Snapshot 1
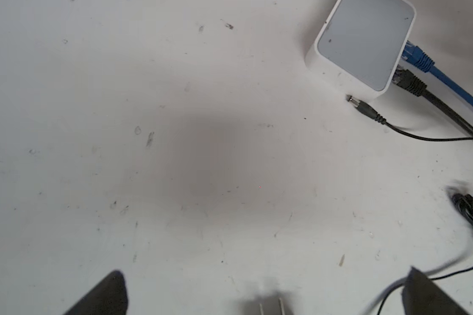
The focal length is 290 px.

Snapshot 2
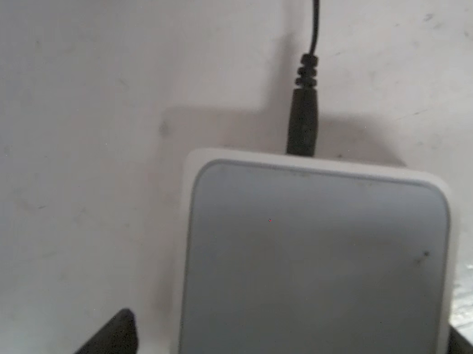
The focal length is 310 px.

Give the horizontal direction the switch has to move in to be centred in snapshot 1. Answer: left
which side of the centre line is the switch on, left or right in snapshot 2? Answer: right
